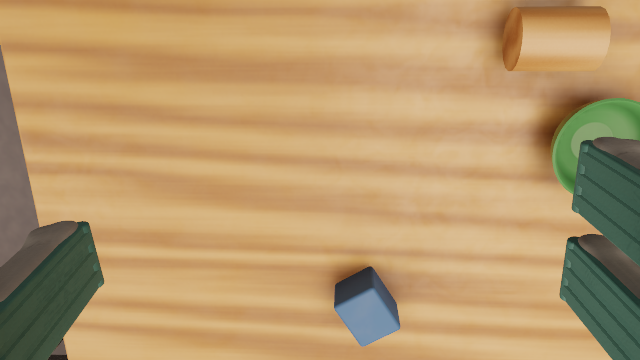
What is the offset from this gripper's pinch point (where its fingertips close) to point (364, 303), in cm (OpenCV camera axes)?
(4.4, 11.4, 39.9)

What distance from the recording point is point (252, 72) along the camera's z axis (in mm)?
502

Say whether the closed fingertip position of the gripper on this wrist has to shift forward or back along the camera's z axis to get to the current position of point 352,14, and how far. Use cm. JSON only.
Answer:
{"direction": "forward", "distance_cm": 35.0}

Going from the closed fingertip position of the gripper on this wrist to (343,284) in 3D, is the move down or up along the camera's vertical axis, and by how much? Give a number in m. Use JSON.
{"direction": "down", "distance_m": 0.102}

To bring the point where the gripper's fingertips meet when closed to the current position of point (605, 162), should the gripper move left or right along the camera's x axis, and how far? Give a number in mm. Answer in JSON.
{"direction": "right", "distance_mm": 59}

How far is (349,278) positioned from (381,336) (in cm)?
7.1

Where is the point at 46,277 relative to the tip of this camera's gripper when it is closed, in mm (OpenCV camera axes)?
(-61, 6, -23)

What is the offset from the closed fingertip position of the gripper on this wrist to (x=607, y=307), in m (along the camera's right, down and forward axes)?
(0.062, 0.014, -0.016)

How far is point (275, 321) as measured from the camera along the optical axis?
60.1 centimetres

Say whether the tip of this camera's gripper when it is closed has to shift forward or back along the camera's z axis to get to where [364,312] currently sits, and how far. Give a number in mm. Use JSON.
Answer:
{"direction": "forward", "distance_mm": 402}

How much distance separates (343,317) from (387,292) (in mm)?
62

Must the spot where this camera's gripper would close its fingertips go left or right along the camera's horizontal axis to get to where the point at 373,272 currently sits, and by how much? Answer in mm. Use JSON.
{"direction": "right", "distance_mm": 56}

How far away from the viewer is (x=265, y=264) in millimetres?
575

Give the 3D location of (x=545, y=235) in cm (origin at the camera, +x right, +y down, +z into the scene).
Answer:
(24.4, 6.0, 54.7)

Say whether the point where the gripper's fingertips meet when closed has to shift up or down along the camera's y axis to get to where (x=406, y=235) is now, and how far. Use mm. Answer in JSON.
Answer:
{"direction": "down", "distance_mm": 46}

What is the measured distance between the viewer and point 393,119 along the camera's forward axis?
1.678ft

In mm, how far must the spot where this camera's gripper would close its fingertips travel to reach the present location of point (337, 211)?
420

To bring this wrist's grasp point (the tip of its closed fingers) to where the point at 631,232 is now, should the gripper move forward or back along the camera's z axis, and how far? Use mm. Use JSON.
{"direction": "back", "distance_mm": 26}

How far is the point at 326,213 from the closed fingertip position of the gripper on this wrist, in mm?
421

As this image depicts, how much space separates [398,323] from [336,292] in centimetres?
7.4
